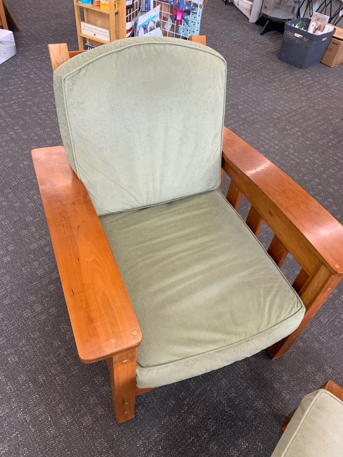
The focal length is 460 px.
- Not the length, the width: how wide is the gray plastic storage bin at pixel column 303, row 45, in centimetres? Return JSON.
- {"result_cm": 37}
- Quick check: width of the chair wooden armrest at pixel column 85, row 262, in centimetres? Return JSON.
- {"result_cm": 15}
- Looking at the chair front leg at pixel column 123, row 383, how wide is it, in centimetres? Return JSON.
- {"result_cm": 7}
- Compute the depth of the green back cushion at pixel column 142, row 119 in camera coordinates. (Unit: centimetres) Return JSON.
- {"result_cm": 152}
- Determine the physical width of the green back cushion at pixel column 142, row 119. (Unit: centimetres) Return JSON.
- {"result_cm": 61}
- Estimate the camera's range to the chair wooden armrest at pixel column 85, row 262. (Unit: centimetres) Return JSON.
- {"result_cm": 130}
